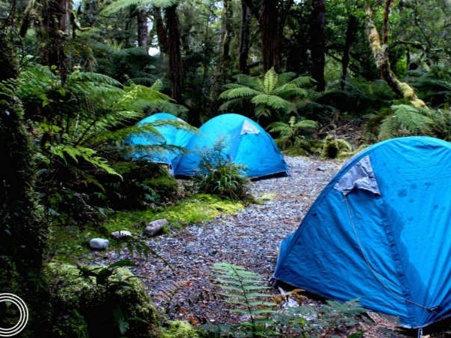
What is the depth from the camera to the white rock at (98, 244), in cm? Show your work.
Edges: (88, 244), (109, 244)
Real size parallel to the image plane ≈ 22.7 cm
Apparent size = 109 - 88 = 21 px
Focal length ≈ 390 px
Distance from the camera = focal length * real size / apparent size = 390 * 22.7 / 21 = 421.6 cm
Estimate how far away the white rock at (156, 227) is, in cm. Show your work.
Edges: (144, 231), (168, 223)
Real size parallel to the image plane ≈ 31.6 cm
Apparent size = sqrt((168 - 144)^2 + (231 - 223)^2) = 25 px
Distance from the camera = focal length * real size / apparent size = 390 * 31.6 / 25 = 493.0 cm
